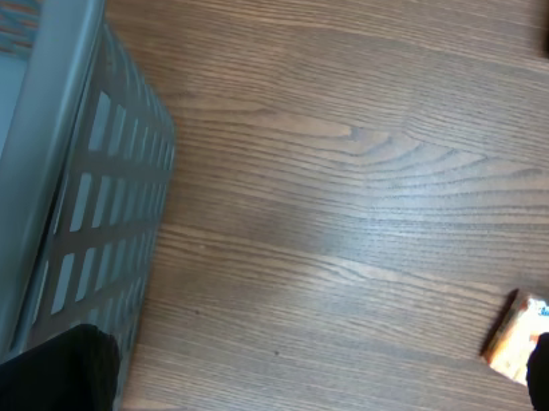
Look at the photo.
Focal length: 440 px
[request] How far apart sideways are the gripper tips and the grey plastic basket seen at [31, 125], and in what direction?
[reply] 0.08 m left to line up with the grey plastic basket seen at [31, 125].
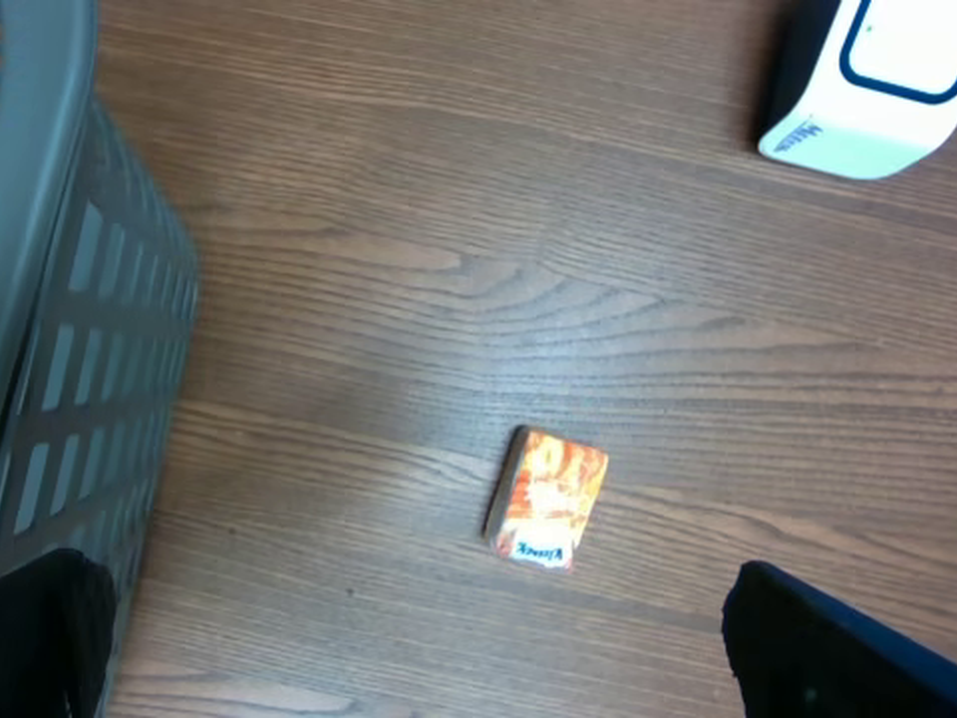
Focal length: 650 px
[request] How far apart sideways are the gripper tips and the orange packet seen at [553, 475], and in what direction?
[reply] 0.08 m right to line up with the orange packet seen at [553, 475].
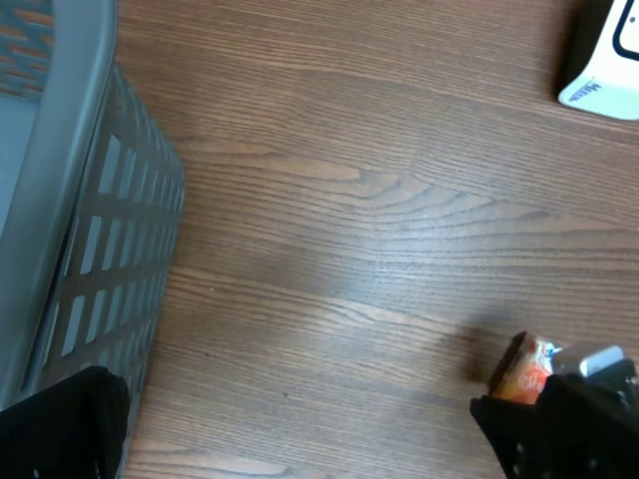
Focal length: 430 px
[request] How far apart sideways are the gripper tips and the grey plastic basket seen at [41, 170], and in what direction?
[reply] 0.08 m left to line up with the grey plastic basket seen at [41, 170].
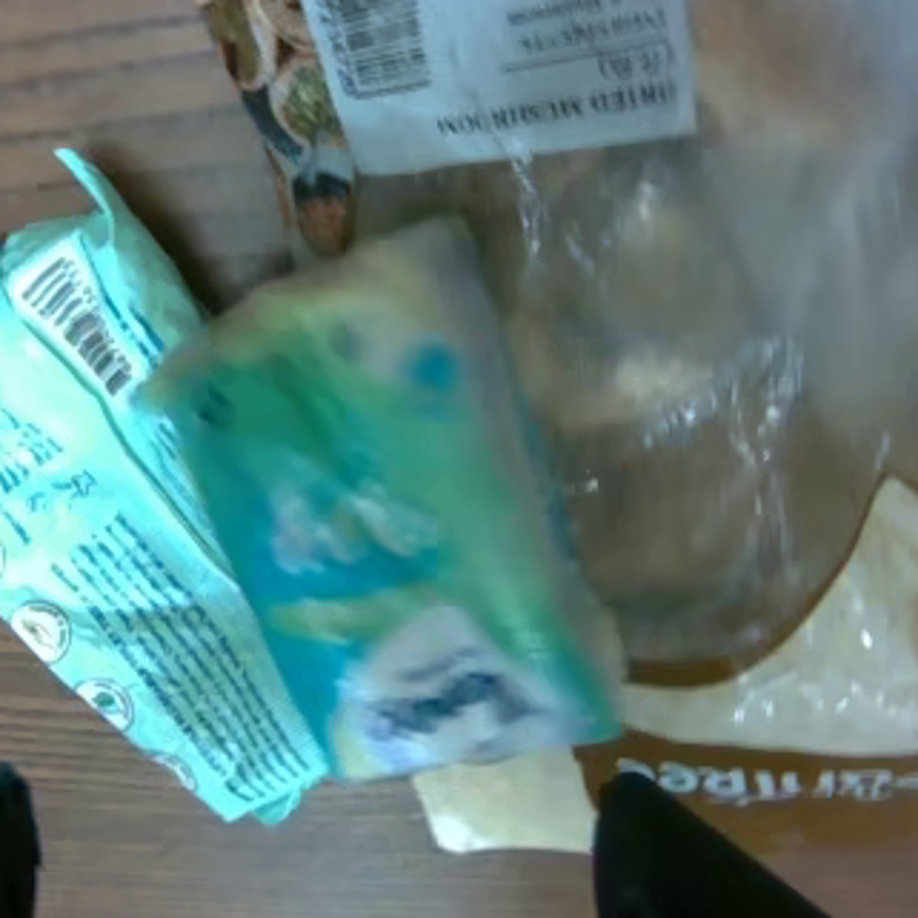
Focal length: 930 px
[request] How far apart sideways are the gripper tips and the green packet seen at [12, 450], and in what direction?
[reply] 0.06 m left to line up with the green packet seen at [12, 450].
